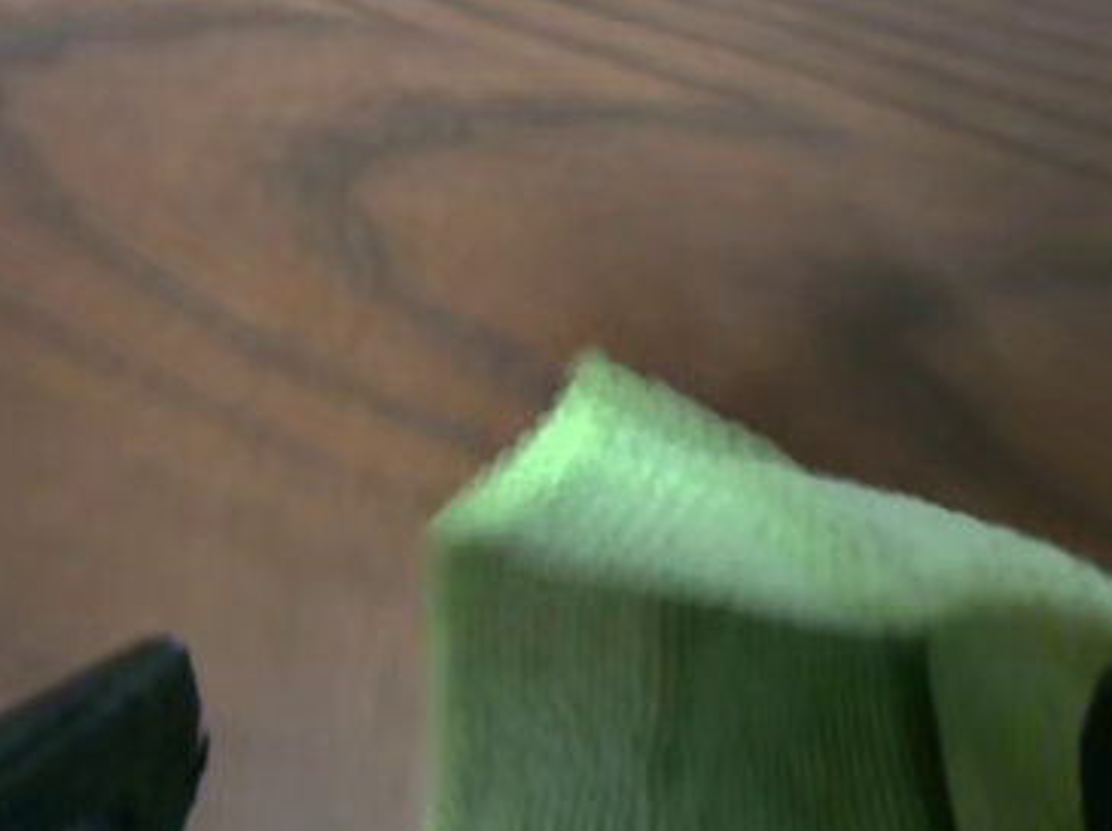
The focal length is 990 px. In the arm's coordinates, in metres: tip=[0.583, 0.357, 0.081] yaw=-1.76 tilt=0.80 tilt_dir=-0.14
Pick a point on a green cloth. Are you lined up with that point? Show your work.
Green cloth: at (772, 665)
Where the gripper would land if lowered straight down: (660, 741)
Error right in the image ≈ 0.019 m
Error up in the image ≈ 0.012 m
Image right, in the arm's axes = (cos(yaw), sin(yaw)) = (cos(-1.76), sin(-1.76)) = (-0.188, -0.982)
Image up, in the arm's axes = (-sin(yaw), cos(yaw)) = (0.982, -0.188)
Move = error right × image right + error up × image up = 0.019 × (-0.188, -0.982) + 0.012 × (0.982, -0.188) = (0.008, -0.021) m
Goal = tip + move = (0.583, 0.357) + (0.008, -0.021) = (0.591, 0.336) m
Distance to move = √(0.008² + (-0.021)²) = 0.022 m
Lined up (within 0.02 m)? 0.022 ≥ 0.02, so no
